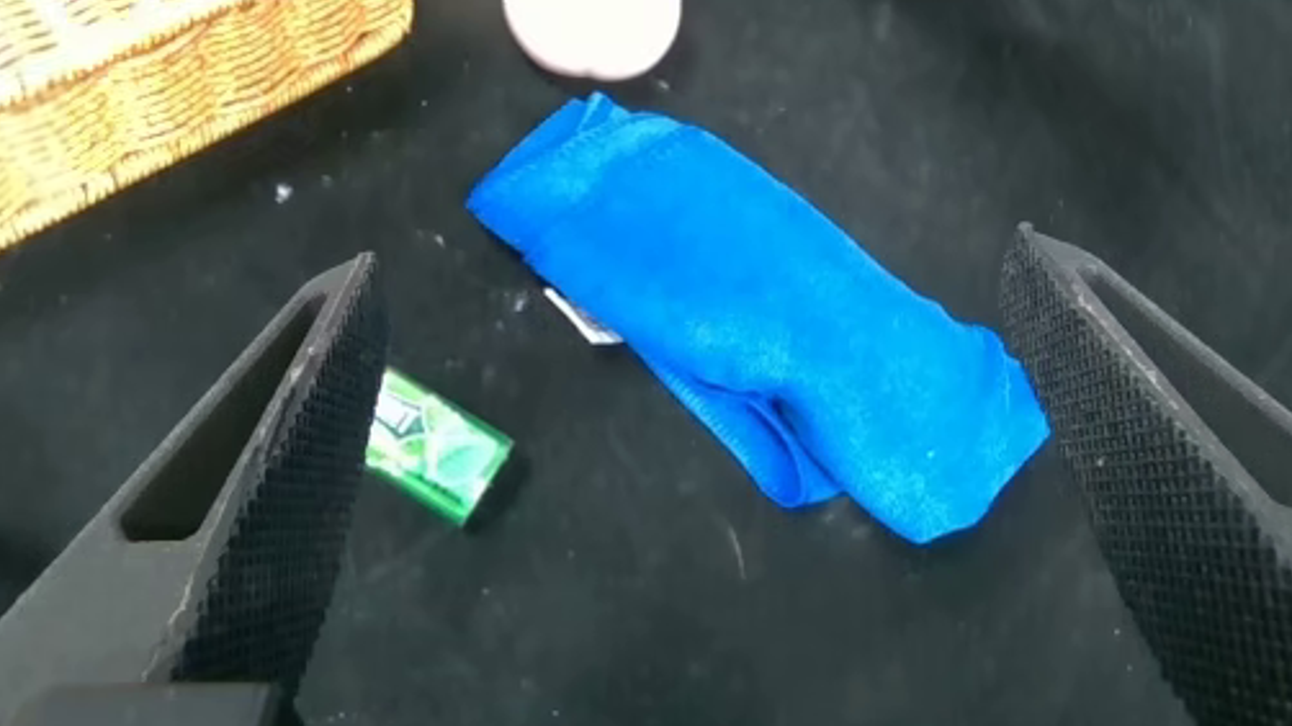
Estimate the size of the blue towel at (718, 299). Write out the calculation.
Actual size ≈ 19.8 cm
Edges: (511, 152), (993, 495)
Apparent size = √((993 - 511)² + (495 - 152)²) = 592 px
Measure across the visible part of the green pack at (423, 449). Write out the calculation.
Actual size ≈ 2.8 cm
Edges: (401, 485), (452, 405)
Apparent size = √((452 - 401)² + (485 - 405)²) = 95 px
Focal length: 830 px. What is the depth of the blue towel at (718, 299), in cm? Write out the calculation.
Distance = focal length · actual size / apparent size = 830 · 19.8 / 592 = 27.8 cm
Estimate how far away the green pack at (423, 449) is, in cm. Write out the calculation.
Distance = focal length · actual size / apparent size = 830 · 2.8 / 95 = 24.5 cm
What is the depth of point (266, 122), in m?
0.302
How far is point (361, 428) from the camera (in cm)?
10.5
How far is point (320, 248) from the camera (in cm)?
29.0
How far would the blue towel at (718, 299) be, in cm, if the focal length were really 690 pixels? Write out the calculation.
Distance = focal length · actual size / apparent size = 690 · 19.8 / 592 = 23.1 cm
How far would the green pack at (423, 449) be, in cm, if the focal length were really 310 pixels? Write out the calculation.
Distance = focal length · actual size / apparent size = 310 · 2.8 / 95 = 9.1 cm
